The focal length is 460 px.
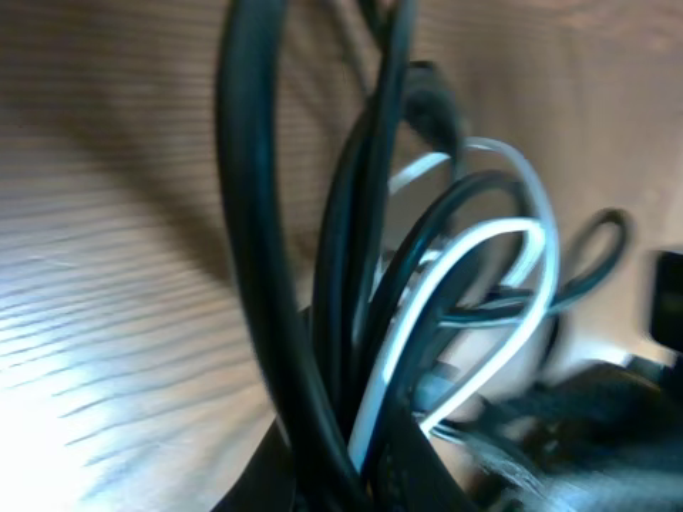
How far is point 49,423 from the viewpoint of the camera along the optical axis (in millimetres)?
149

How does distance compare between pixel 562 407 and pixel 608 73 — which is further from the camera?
pixel 608 73

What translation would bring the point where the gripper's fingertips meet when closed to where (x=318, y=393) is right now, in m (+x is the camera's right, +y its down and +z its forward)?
(-0.004, -0.012, -0.022)

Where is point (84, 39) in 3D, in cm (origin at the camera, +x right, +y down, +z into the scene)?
(-7.4, -6.2, 13.2)

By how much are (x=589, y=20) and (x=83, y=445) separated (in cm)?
43.1

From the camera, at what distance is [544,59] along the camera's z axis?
1.059ft

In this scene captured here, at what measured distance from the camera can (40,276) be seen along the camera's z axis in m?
0.14

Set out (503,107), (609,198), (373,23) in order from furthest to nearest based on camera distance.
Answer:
1. (609,198)
2. (503,107)
3. (373,23)

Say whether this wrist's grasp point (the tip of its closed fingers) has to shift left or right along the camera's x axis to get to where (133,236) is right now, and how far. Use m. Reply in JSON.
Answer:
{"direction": "left", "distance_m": 0.069}

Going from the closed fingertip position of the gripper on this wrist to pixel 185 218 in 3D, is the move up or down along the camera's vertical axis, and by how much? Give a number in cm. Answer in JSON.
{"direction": "up", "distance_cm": 4.7}

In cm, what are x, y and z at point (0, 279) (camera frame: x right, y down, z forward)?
(-9.7, 0.7, 13.1)

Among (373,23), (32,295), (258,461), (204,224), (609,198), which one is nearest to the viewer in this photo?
(258,461)

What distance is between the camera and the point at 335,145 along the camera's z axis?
0.21 meters

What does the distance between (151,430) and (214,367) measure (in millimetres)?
32

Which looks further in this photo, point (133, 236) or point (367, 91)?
point (367, 91)

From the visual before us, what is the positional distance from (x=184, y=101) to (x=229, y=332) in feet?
0.30

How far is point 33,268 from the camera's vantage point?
0.14 metres

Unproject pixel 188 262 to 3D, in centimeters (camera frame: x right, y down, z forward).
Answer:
(-5.6, 0.2, 17.0)

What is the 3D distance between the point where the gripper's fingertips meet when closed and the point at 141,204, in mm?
102

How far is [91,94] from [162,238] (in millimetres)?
50

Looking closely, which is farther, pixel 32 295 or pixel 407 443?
pixel 32 295

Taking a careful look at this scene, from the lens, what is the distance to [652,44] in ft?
1.58

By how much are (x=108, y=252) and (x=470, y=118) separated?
8.35 inches

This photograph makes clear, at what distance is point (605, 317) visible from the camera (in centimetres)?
58.9

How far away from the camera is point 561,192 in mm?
398

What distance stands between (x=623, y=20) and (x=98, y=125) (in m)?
0.46

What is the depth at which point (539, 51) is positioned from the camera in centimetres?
31.6
